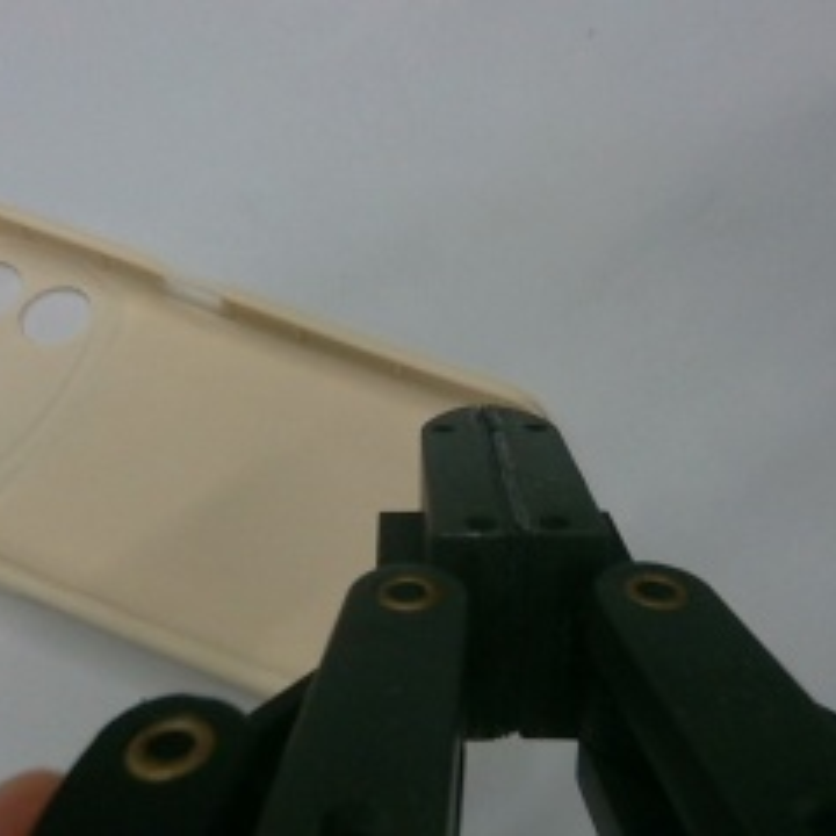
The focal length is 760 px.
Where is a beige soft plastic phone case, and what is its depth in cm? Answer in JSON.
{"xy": [95, 426], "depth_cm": 17.9}
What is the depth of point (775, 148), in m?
0.238
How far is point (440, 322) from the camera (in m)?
0.200
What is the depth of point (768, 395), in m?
0.194
